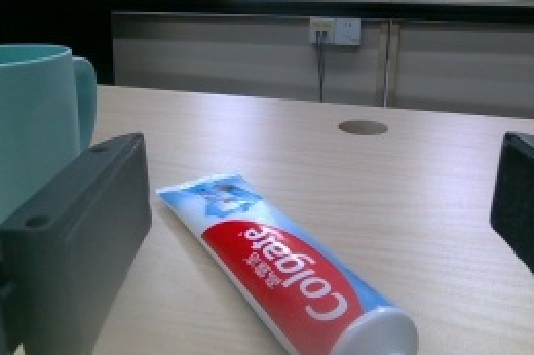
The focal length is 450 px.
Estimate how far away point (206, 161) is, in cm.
35.9
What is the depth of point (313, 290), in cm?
15.5
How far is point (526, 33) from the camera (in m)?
1.270
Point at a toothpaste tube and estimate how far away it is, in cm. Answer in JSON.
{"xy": [346, 333], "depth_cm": 13.6}
